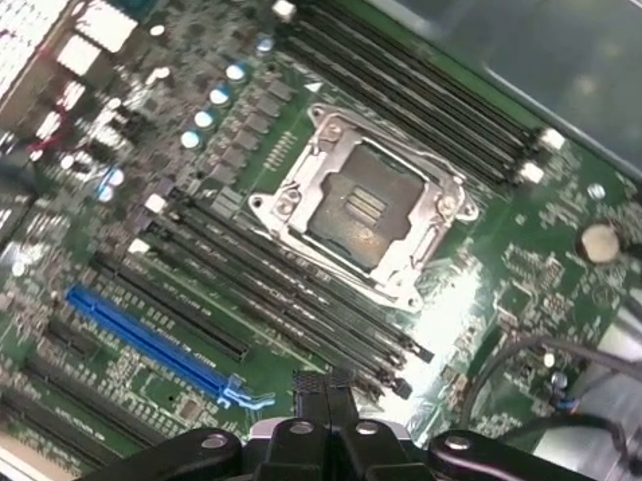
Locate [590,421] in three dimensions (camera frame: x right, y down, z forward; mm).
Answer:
(135, 90, 269)

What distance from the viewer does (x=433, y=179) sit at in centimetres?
27.5

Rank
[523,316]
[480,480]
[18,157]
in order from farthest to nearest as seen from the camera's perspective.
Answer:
[523,316] > [18,157] > [480,480]

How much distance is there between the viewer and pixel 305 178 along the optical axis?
0.870 feet

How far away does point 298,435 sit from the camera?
0.350 ft

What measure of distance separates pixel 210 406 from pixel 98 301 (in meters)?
0.077

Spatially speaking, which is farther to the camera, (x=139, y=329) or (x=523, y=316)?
(x=523, y=316)

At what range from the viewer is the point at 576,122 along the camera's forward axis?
0.894ft

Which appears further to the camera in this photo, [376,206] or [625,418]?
[625,418]

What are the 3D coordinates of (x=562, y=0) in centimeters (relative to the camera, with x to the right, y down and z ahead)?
(9.1, -9.1, 19.9)

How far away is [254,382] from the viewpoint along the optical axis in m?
0.269

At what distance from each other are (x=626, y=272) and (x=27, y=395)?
31.8 centimetres

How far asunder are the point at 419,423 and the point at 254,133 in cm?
17.1

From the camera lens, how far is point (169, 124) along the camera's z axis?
0.268 m

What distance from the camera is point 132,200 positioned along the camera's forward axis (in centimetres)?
26.5

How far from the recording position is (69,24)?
0.234 m

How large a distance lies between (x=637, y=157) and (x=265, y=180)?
188mm

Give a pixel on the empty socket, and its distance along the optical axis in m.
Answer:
(359, 204), 0.273 m
